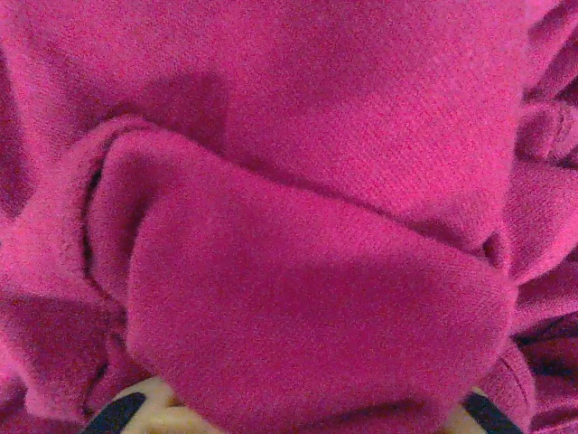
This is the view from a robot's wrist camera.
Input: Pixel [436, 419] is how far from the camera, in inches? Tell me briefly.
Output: Somewhere near 2.2 inches.
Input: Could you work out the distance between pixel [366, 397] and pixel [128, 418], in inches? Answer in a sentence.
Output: It comes to 1.5 inches.
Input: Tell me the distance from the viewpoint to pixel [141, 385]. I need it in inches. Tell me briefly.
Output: Estimated at 2.6 inches.
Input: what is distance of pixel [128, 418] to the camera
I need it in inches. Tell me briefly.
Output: About 2.3 inches from the camera.
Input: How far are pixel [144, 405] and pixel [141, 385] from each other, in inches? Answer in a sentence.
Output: The distance is about 0.3 inches.
